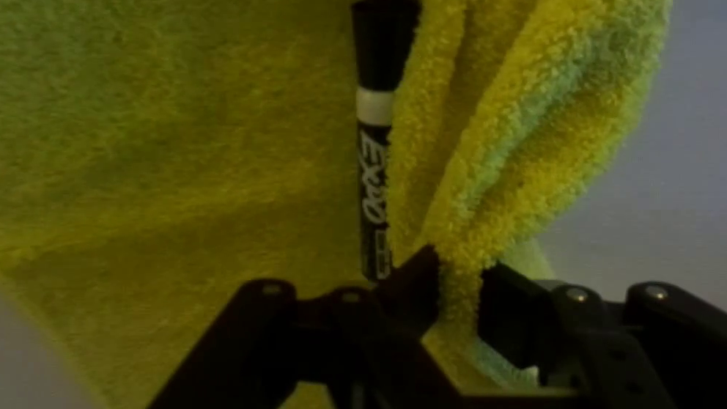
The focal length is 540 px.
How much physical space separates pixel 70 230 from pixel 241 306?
11.7cm

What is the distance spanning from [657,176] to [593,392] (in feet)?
0.491

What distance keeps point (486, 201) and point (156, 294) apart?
14.7 centimetres

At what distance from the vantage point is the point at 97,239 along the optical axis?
203mm

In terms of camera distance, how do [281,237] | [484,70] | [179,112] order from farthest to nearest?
[281,237]
[179,112]
[484,70]

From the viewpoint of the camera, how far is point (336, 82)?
177 millimetres

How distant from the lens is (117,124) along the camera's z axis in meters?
0.178

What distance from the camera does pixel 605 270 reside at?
0.782 ft

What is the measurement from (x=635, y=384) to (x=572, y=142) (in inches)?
2.52

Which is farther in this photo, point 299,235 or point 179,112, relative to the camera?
point 299,235

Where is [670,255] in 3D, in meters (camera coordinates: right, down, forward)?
(0.132, 0.022, 0.236)

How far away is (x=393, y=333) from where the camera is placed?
0.345ft

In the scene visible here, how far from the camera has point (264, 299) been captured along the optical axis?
0.122 m

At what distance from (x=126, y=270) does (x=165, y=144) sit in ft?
0.201

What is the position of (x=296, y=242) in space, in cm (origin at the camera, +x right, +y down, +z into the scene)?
(-2.7, 1.5, 21.2)

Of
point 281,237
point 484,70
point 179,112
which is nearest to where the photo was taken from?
point 484,70

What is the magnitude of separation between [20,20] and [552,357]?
0.170 meters

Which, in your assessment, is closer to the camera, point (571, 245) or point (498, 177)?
point (498, 177)

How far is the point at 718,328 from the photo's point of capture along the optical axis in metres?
0.114

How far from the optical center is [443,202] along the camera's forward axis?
14.4cm

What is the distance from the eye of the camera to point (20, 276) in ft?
0.687

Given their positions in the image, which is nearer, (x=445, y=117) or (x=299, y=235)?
(x=445, y=117)

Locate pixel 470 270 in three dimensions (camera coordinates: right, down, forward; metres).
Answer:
(0.028, 0.018, 0.145)
